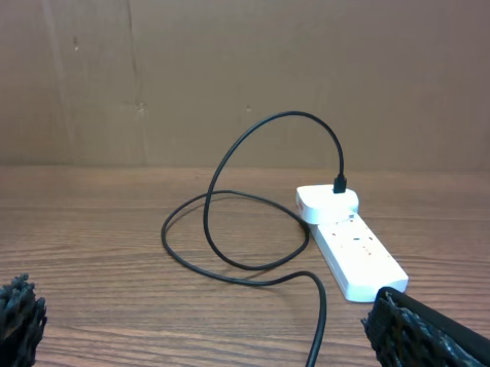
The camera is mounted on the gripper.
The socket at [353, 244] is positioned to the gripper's right.
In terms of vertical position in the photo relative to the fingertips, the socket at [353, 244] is further up.
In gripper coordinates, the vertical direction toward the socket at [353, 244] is down.
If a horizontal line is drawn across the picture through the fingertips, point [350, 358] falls below it.
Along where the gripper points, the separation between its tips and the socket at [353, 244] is 23.7 cm.
